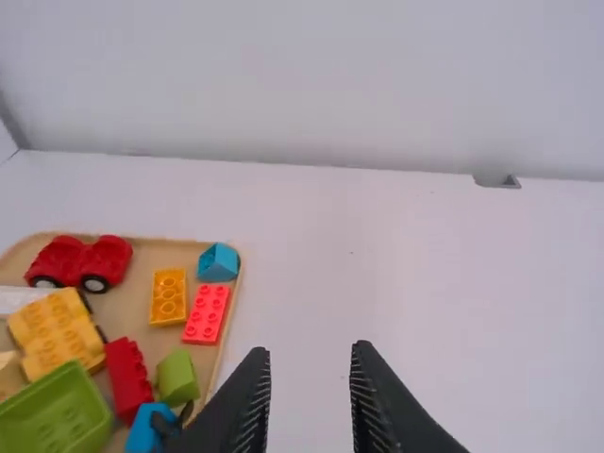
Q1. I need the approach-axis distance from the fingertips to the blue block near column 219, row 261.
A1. 257 mm from the fingertips.

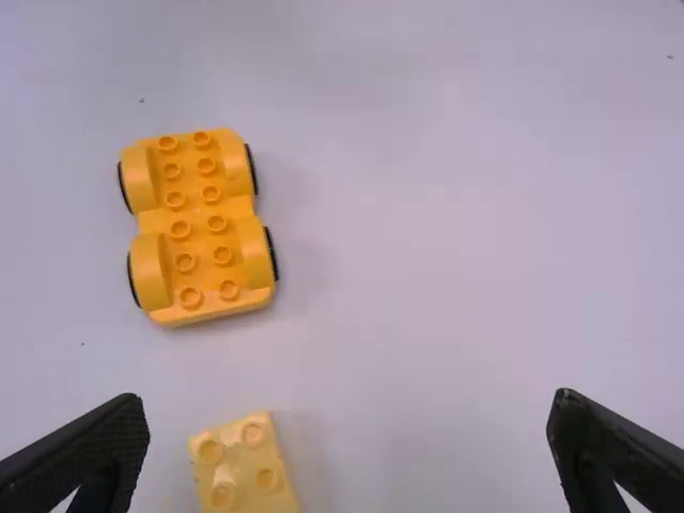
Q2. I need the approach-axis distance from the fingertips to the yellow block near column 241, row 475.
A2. 34 mm from the fingertips.

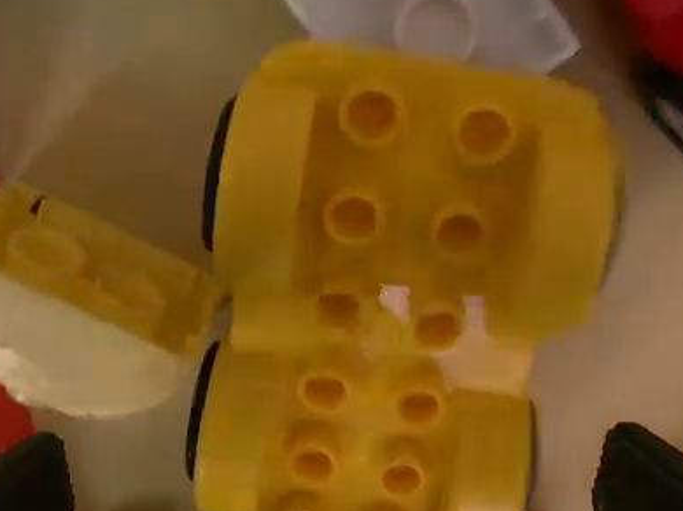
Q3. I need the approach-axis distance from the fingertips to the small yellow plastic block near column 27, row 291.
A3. 20 mm from the fingertips.

